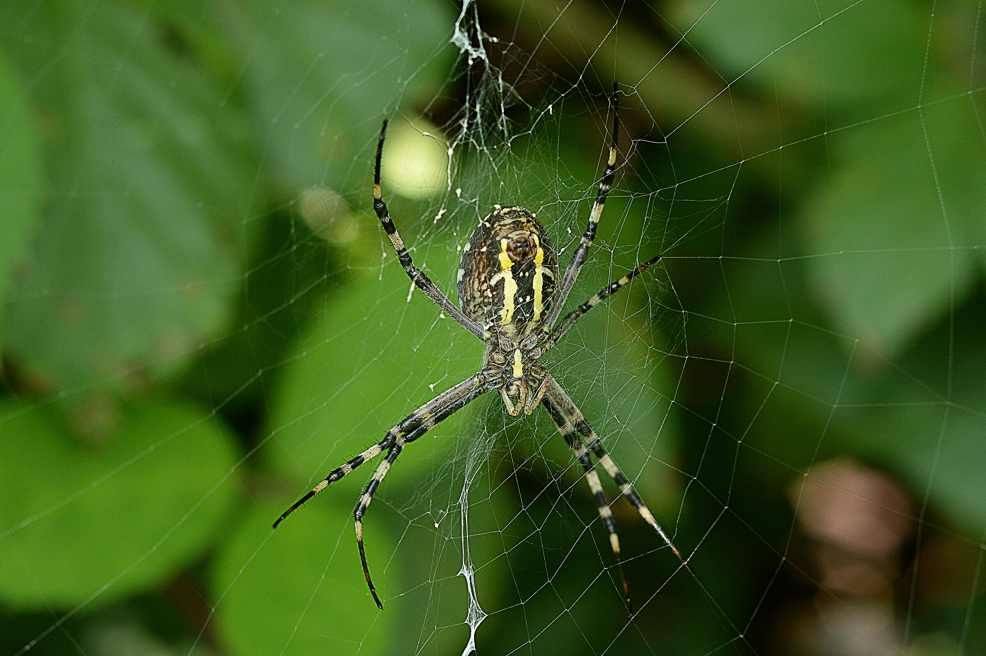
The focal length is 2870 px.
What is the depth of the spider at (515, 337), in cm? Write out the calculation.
Edge pixels: (383, 121), (379, 607)
True size: about 4.2 cm
Apparent size = sqrt((383 - 379)^2 + (607 - 121)^2) = 486 px
Depth = focal length * true size / apparent size = 2870 * 4.2 / 486 = 24.8 cm
